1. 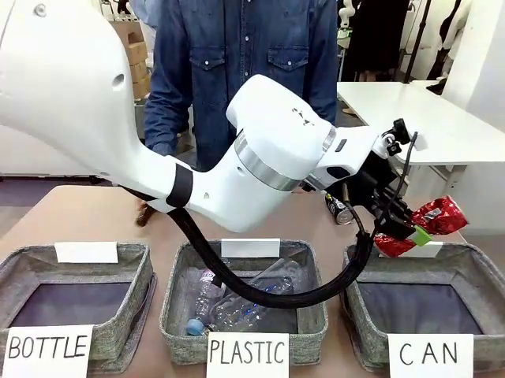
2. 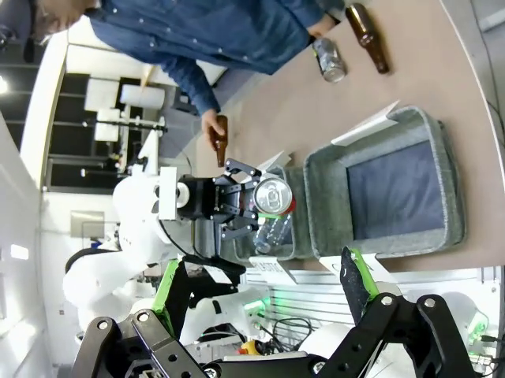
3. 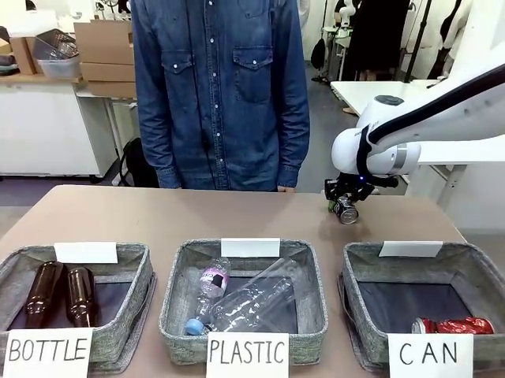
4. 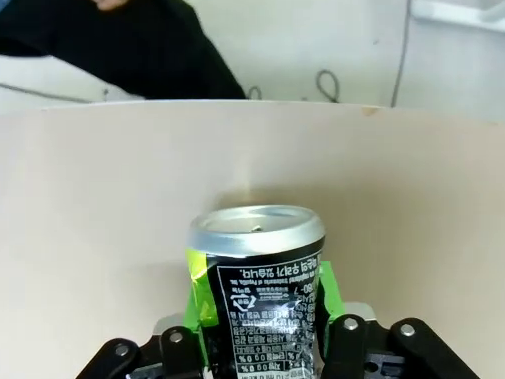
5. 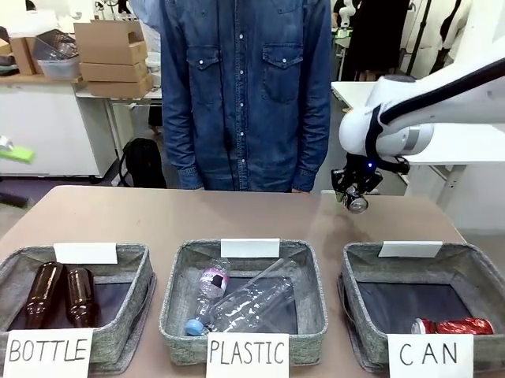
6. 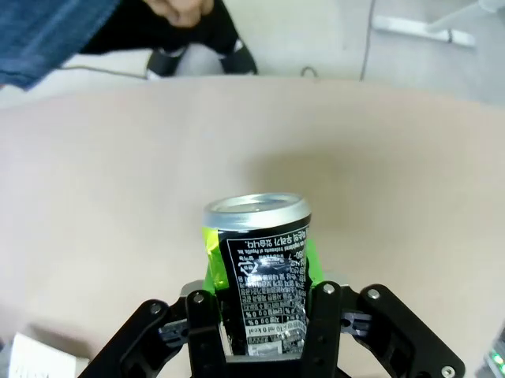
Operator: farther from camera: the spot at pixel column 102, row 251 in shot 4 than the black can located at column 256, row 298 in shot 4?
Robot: yes
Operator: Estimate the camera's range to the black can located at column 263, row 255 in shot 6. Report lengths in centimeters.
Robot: around 11.1 cm
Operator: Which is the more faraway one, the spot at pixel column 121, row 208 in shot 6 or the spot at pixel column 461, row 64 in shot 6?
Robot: the spot at pixel column 461, row 64 in shot 6
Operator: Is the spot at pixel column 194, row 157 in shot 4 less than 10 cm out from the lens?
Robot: no
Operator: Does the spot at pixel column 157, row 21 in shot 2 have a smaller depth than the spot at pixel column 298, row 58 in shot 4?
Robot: yes
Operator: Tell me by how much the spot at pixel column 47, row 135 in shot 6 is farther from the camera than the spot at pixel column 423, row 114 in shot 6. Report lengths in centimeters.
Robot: around 3.4 cm
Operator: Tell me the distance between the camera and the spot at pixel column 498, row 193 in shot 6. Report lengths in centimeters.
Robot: around 18.2 cm
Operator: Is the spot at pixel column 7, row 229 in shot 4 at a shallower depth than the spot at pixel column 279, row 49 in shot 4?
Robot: yes
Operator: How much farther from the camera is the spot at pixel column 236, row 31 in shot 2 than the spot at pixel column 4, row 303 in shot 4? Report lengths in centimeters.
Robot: 56.1 cm
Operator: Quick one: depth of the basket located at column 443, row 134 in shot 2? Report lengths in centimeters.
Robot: around 40.4 cm
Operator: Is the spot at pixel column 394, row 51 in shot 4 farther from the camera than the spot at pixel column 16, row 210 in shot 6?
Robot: yes
